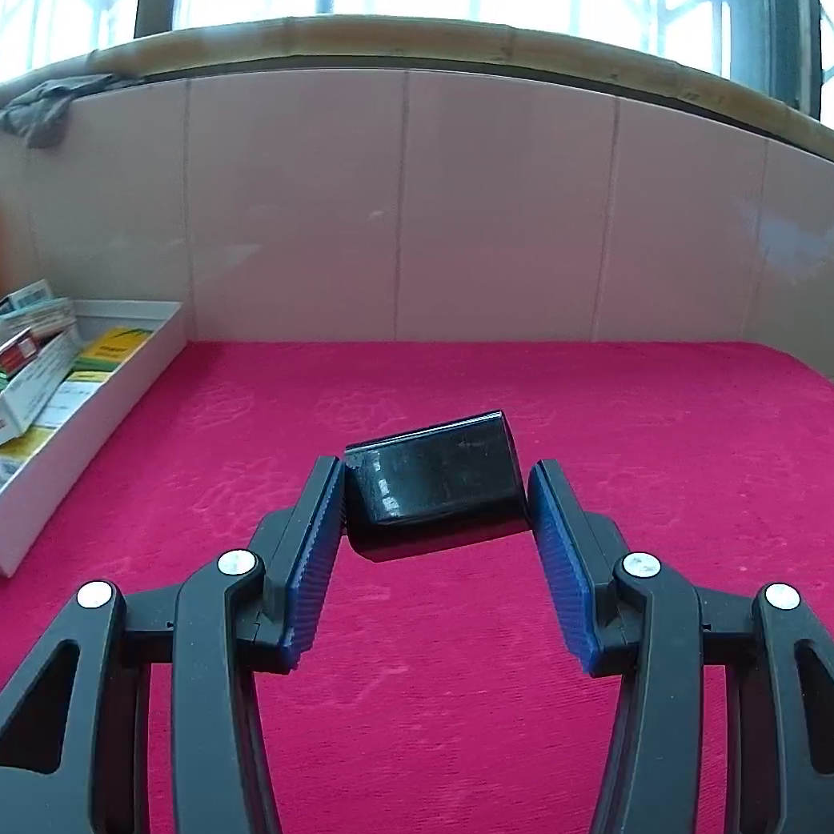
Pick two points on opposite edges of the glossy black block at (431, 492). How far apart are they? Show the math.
Physical size ≈ 2.9 cm
Opposite edges: (416, 430), (445, 550)
Apparent size = sqrt((445 - 416)^2 + (550 - 430)^2) = 123 px
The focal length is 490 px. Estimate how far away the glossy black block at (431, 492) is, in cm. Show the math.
Depth = focal length * physical size / apparent size = 490 * 2.9 / 123 = 11.6 cm
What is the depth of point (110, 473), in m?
0.25
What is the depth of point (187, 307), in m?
0.43
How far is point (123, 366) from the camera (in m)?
0.29
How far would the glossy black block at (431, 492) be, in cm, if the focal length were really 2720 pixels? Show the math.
Depth = focal length * physical size / apparent size = 2720 * 2.9 / 123 = 64.1 cm
